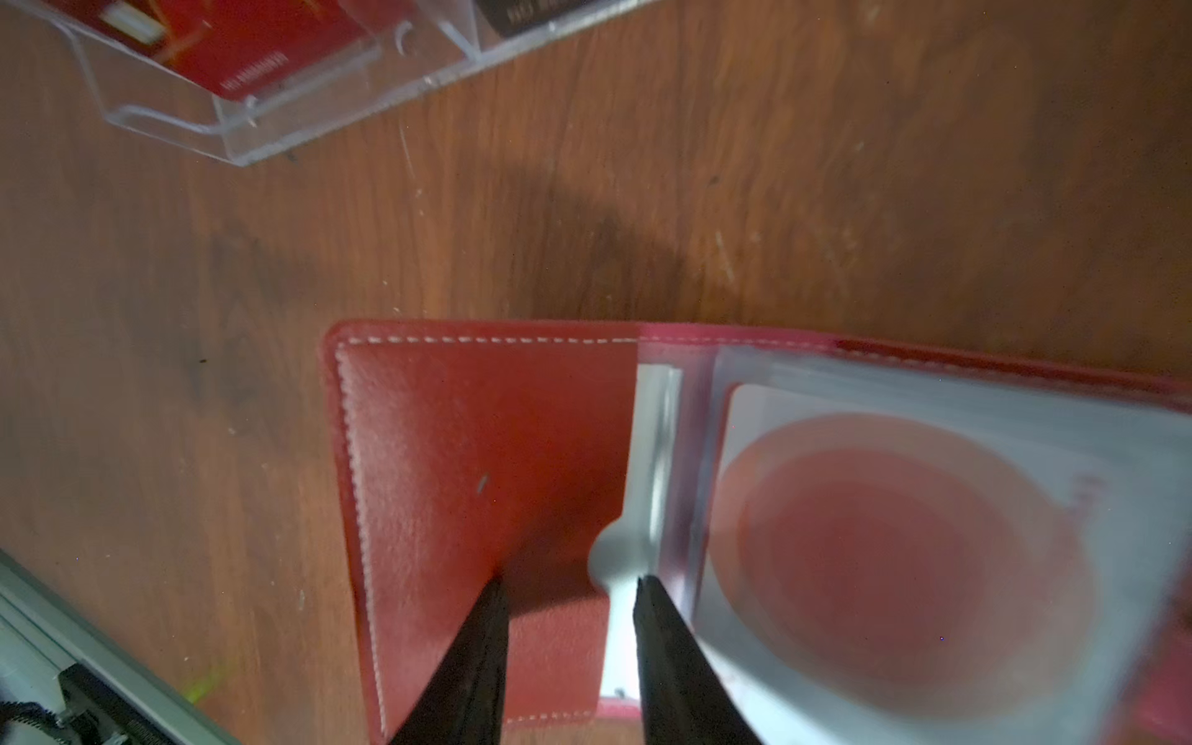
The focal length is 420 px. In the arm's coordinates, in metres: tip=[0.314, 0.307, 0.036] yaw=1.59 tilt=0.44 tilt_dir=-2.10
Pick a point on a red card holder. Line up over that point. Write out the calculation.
Red card holder: at (482, 417)
Spot straight below the gripper: (572, 594)
Error right in the picture ≈ -0.017 m
Error up in the picture ≈ 0.041 m
Picture right, in the arm's axes = (cos(yaw), sin(yaw)) = (cos(1.59), sin(1.59)) = (-0.019, 1.000)
Picture up, in the arm's axes = (-sin(yaw), cos(yaw)) = (-1.000, -0.019)
Move = error right × picture right + error up × picture up = -0.017 × (-0.019, 1.000) + 0.041 × (-1.000, -0.019) = (-0.041, -0.018) m
Goal = tip + move = (0.314, 0.307) + (-0.041, -0.018) = (0.273, 0.289) m
Length of the move = √((-0.041)² + (-0.018)²) = 0.045 m
Already lined up (within 0.02 m)? 0.045 ≥ 0.02, so no
